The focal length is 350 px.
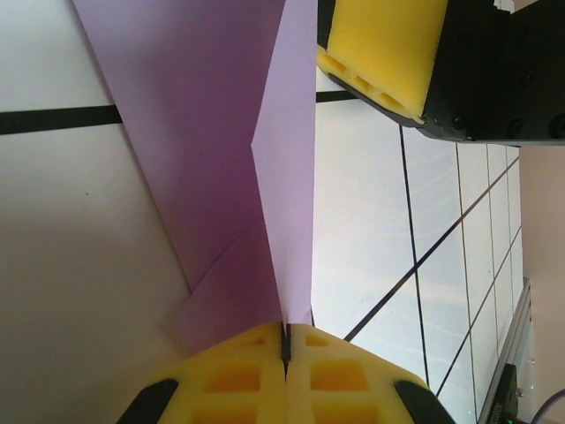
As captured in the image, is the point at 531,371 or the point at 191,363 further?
the point at 531,371

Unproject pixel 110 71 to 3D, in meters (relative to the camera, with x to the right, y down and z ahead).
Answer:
(-0.037, -0.031, 0.076)

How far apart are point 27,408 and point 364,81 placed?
12.8cm

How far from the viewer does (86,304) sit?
0.073 m

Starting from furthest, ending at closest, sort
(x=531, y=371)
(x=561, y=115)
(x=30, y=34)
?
(x=531, y=371)
(x=561, y=115)
(x=30, y=34)

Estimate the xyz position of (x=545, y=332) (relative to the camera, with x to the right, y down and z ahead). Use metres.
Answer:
(0.447, 0.200, 0.585)

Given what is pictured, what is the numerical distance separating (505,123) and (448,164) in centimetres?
15.0

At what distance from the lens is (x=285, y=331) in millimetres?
84

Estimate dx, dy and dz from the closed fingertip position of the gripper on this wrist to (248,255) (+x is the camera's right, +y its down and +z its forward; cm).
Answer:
(-1.1, -2.2, 0.5)

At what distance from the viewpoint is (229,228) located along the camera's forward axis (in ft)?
0.319

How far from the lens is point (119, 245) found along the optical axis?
0.078m

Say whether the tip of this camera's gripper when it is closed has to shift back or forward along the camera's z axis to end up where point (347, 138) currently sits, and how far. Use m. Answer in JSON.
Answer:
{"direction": "forward", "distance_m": 0.054}

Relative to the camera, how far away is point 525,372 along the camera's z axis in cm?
53.4

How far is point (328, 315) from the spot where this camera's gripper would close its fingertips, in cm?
4.9

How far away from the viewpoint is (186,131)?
0.296 ft

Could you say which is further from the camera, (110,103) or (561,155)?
(561,155)

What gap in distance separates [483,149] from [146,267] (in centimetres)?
34.0

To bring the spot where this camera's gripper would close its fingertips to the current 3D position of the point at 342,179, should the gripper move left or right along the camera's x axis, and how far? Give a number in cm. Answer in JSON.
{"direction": "right", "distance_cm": 2.4}

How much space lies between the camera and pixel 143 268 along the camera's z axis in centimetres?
8.2

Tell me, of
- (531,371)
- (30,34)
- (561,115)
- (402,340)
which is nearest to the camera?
(30,34)

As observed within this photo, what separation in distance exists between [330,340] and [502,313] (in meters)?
0.419

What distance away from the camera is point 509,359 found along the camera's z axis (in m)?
0.434

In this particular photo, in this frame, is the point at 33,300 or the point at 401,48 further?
the point at 401,48

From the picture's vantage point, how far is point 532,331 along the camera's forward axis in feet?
1.935

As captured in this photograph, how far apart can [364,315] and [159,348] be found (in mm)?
102

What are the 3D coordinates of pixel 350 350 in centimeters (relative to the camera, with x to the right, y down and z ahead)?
(1.5, 2.9, 7.5)

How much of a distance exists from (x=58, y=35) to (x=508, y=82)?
0.405 ft
